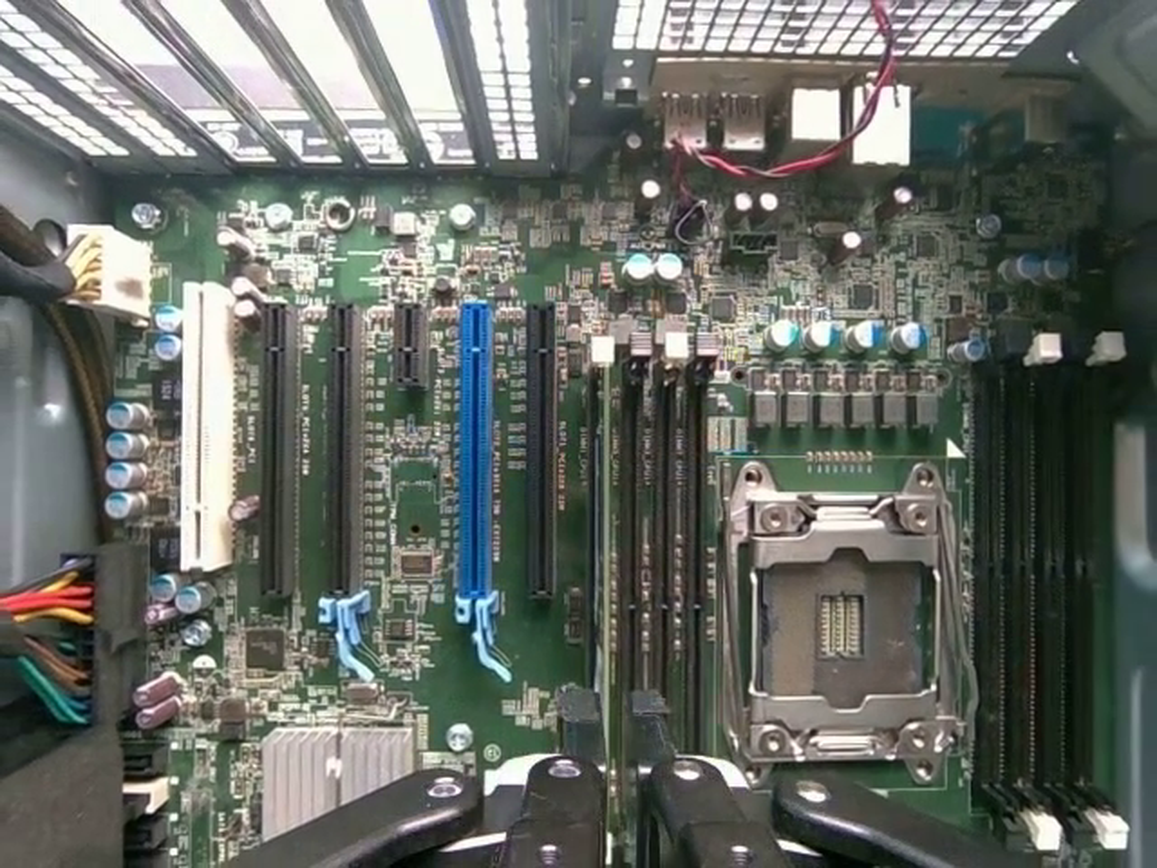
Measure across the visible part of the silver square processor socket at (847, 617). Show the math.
Actual size ≈ 8.5 cm
Edge pixels: (846, 759), (849, 493)
Apparent size = √((849 − 846)² + (759 − 493)²) = 266 px
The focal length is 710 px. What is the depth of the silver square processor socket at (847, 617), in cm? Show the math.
Depth = focal length × actual size ÷ apparent size = 710 × 8.5 ÷ 266 = 22.7 cm
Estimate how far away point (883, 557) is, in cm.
22.3
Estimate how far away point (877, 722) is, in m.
0.225
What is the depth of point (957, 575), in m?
0.229
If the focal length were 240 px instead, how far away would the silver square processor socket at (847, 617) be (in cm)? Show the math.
Depth = focal length × actual size ÷ apparent size = 240 × 8.5 ÷ 266 = 7.7 cm
